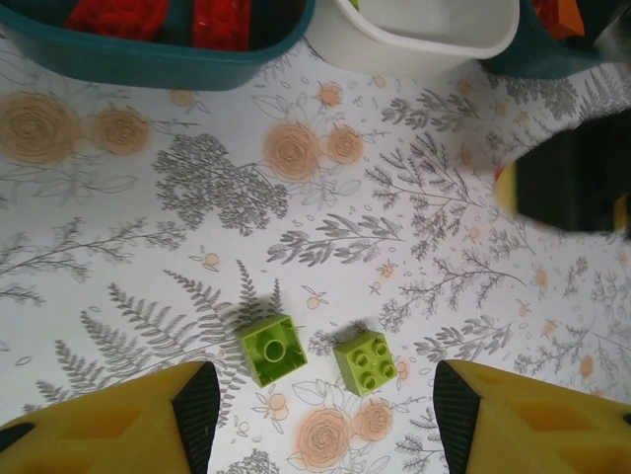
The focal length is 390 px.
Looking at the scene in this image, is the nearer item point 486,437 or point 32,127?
point 486,437

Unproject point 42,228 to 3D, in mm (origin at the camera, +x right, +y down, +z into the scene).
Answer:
(-146, -5, 200)

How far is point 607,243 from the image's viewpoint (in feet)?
1.350

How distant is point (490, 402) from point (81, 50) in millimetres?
204

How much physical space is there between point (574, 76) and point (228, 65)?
40.0 cm

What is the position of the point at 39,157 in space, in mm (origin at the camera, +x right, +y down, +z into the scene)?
(-149, -43, 203)

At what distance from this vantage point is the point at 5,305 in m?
0.191

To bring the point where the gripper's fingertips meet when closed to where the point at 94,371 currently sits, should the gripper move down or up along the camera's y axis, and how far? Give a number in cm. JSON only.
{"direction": "down", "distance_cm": 3.8}

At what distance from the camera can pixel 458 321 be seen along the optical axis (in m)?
0.314

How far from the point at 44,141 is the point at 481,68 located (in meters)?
0.347

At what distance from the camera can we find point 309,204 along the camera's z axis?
0.266m

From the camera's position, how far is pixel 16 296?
0.634 feet

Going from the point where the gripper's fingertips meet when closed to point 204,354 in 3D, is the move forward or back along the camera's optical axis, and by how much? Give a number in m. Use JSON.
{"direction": "forward", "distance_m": 0.135}

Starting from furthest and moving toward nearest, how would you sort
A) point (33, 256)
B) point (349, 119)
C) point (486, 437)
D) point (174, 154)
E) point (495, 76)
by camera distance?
1. point (495, 76)
2. point (349, 119)
3. point (174, 154)
4. point (33, 256)
5. point (486, 437)

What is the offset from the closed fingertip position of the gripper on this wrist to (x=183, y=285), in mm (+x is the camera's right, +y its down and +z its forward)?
(-82, -6, 134)

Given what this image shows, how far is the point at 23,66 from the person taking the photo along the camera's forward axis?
7.99 inches

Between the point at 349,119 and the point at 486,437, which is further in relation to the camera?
the point at 349,119

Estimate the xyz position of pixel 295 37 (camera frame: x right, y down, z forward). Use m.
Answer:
(-0.012, -0.103, 0.197)

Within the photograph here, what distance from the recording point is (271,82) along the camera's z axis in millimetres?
262

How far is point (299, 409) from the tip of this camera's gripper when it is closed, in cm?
17.6

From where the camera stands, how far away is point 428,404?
29.4 cm

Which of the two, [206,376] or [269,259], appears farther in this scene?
[269,259]

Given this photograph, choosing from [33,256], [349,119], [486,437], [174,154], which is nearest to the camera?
[486,437]

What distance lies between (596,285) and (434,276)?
0.715 ft

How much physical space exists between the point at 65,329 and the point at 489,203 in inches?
12.87

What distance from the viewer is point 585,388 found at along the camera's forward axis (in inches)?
14.74

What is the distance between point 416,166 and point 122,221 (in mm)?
216
